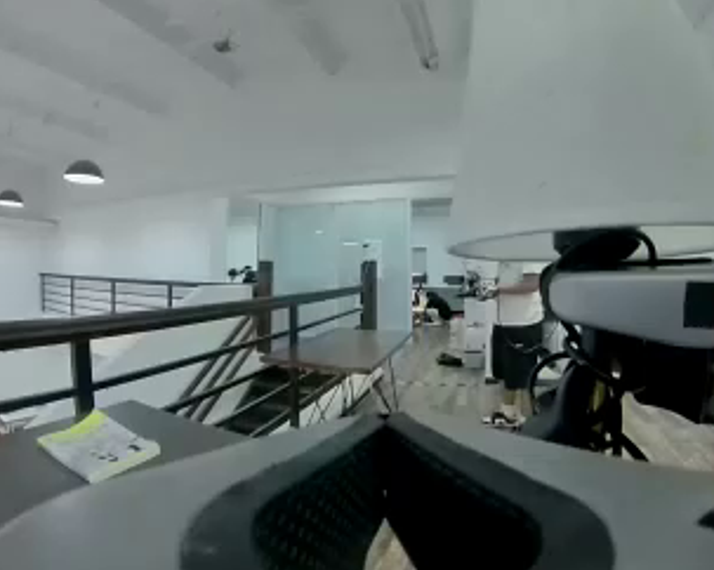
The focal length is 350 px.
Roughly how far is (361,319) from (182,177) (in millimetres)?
3511

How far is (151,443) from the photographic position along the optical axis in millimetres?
787

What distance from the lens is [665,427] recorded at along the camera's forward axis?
6.872 feet

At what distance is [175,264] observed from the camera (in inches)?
209.84

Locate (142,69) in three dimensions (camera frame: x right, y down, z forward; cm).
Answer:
(-283.3, -271.7, 373.9)

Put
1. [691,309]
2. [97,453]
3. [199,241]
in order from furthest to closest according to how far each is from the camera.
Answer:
[199,241]
[97,453]
[691,309]

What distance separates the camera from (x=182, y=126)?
489.0 centimetres

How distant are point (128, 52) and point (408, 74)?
134.84 inches

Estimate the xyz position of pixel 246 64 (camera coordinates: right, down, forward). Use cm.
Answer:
(-142.6, -272.8, 386.2)

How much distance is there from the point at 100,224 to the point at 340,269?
4686mm

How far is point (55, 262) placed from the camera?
645.8 centimetres

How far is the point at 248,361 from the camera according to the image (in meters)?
4.234

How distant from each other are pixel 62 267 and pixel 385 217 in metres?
6.780

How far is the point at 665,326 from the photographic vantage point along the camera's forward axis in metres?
0.121

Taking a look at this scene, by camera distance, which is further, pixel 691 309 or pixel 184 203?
pixel 184 203

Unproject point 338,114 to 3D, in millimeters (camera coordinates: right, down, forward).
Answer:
(-247, -2089, 4041)

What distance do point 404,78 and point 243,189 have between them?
8.274ft

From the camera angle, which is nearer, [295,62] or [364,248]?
[295,62]

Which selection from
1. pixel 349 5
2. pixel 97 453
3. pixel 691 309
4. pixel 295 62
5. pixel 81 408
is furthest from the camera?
pixel 295 62

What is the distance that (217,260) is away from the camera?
5133 millimetres

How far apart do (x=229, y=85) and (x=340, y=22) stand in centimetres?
198.6

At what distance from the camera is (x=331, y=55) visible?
358.4 cm
